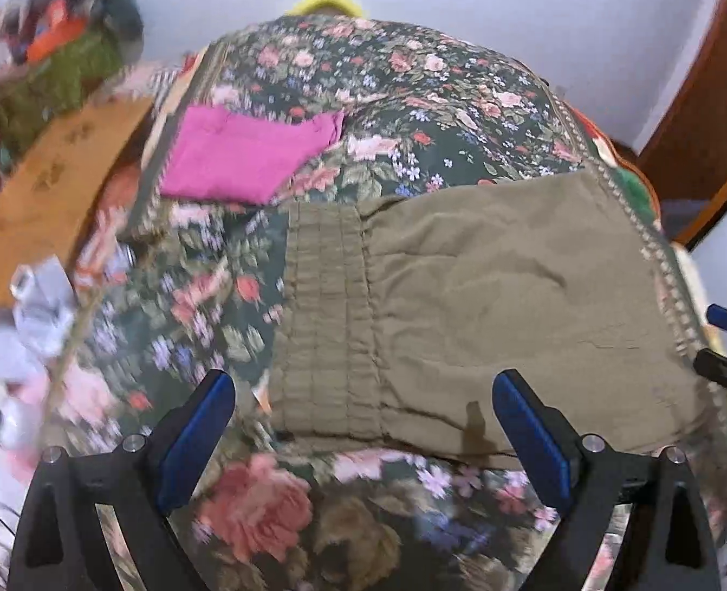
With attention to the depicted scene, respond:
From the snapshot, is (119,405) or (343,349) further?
(119,405)

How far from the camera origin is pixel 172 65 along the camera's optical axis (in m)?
0.648

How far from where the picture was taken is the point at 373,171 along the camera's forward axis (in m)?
0.300

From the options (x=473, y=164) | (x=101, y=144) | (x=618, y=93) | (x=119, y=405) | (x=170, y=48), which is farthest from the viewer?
(x=618, y=93)

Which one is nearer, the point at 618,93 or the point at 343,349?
the point at 343,349

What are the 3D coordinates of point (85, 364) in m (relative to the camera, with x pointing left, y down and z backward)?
(0.251, 0.065, -0.219)

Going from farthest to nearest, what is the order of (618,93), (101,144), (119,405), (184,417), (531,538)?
1. (618,93)
2. (101,144)
3. (119,405)
4. (531,538)
5. (184,417)

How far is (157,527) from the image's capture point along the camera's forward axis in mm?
41

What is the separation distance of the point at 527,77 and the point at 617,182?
0.312m

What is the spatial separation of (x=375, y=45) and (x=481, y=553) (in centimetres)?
77.8

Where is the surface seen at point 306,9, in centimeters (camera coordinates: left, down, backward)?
(24.0, -118.6, -99.3)

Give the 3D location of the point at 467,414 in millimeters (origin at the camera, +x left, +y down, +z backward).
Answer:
(-50, 58, -149)

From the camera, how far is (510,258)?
0.237m

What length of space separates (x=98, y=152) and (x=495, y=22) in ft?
5.330

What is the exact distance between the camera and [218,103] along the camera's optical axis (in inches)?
17.28

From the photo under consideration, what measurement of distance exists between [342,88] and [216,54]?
0.966ft

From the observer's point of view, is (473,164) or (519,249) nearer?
(519,249)

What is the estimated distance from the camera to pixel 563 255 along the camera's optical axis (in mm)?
253

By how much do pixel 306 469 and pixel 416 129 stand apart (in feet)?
1.113

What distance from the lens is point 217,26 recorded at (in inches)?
39.37

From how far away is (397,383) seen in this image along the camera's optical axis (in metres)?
0.158

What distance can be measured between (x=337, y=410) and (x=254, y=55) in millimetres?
662

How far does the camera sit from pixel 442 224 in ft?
0.803
